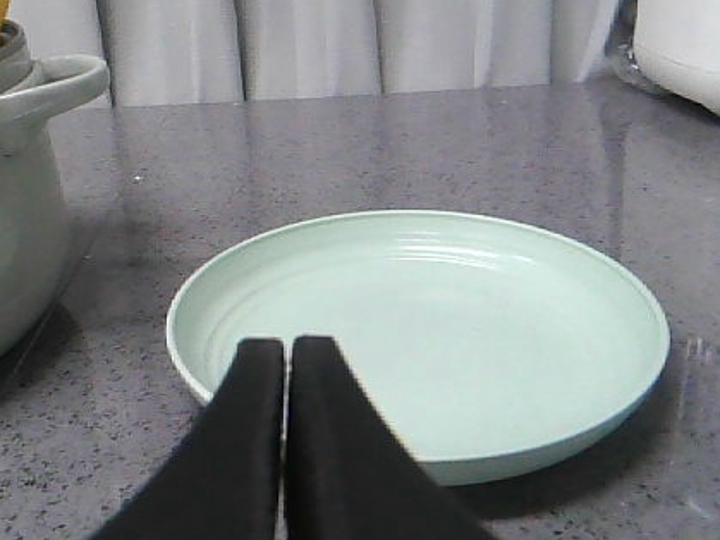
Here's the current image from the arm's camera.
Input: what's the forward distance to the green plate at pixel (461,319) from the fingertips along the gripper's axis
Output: 8.9 in
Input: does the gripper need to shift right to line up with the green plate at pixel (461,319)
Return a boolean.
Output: true
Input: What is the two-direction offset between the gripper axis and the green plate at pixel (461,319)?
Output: 3.1 in right; 4.6 in down
